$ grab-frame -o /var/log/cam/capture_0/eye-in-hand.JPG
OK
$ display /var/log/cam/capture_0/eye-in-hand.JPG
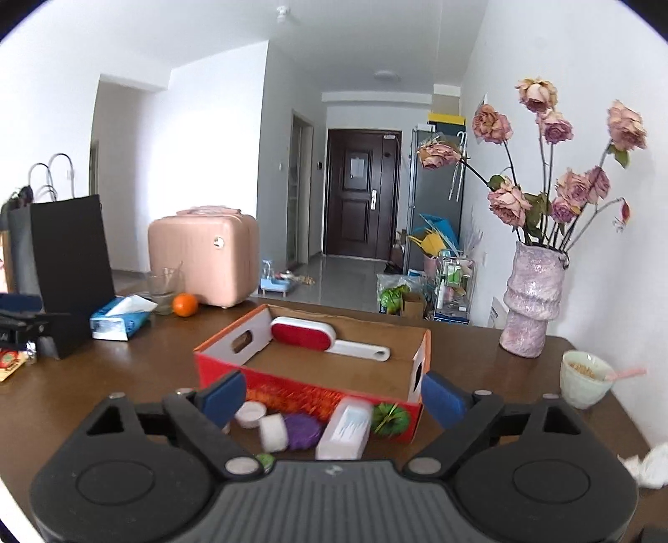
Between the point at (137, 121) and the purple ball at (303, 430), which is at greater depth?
The point at (137, 121)
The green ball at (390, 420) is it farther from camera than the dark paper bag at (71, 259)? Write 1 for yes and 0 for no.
0
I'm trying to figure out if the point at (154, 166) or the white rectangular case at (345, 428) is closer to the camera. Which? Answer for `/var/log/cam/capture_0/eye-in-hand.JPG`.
The white rectangular case at (345, 428)
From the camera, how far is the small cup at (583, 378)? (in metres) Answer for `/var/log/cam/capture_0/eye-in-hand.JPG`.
Approx. 0.37 metres
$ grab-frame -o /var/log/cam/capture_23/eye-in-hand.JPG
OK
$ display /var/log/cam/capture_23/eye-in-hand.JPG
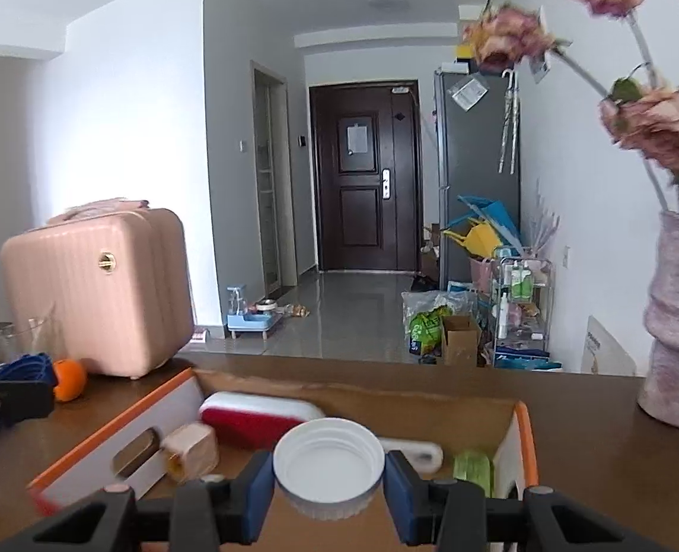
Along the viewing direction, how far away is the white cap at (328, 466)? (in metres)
Approx. 0.12 metres
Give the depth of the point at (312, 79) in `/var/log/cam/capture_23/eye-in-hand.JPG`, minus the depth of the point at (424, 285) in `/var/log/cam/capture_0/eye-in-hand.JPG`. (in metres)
1.88 metres
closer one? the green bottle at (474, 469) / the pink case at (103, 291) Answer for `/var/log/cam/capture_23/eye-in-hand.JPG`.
The green bottle
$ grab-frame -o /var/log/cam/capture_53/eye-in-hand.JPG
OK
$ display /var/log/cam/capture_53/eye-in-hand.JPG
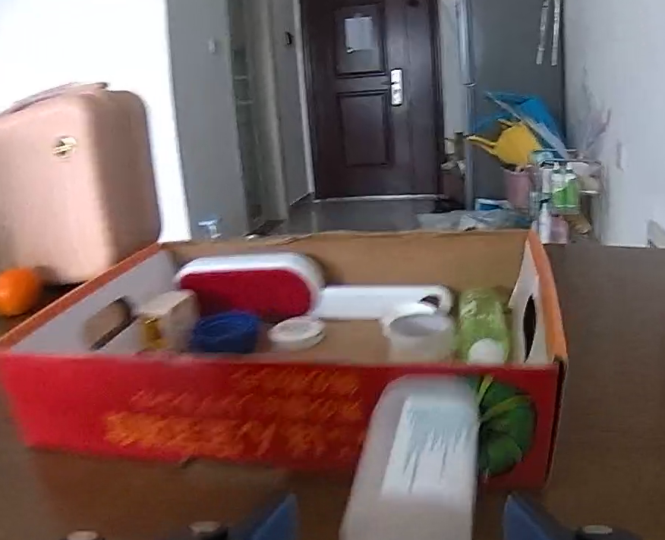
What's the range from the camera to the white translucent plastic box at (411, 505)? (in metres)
Approx. 0.16 metres
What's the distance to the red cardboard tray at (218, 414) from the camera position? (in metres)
Approx. 0.26 metres
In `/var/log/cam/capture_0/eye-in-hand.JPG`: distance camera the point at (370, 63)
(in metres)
Approx. 2.78 metres
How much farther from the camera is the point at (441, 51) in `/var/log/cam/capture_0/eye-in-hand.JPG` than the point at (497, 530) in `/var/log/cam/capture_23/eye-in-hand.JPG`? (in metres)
2.03 metres
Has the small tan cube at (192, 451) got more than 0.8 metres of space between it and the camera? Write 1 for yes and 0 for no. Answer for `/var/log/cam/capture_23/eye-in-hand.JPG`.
0
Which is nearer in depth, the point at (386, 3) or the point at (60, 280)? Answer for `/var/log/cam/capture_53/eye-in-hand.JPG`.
The point at (60, 280)
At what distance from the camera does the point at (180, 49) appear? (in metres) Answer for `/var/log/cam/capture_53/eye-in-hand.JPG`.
Approx. 2.82 metres
